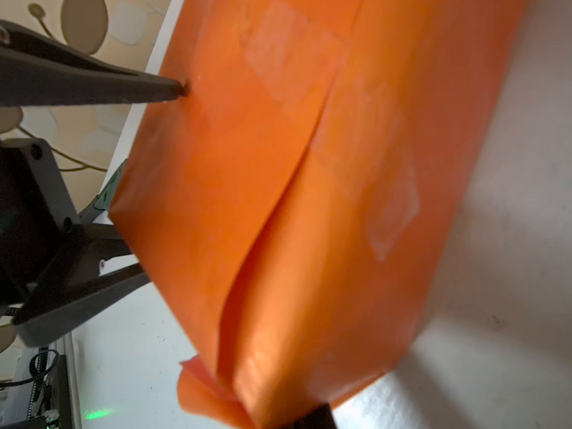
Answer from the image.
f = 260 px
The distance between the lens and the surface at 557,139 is 83 mm.
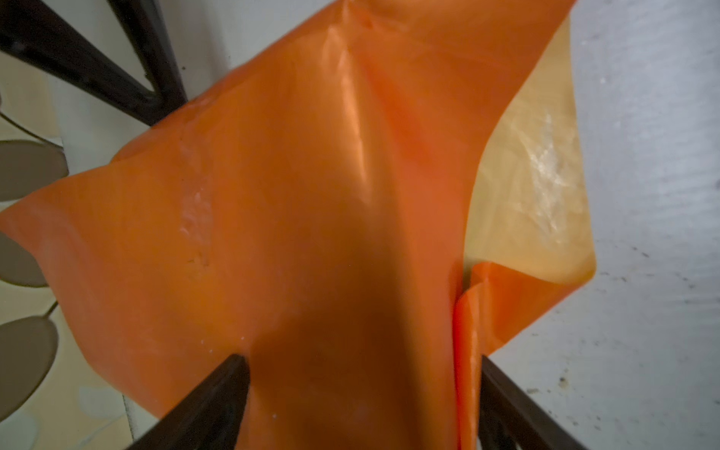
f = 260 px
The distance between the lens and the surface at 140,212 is 110 mm.
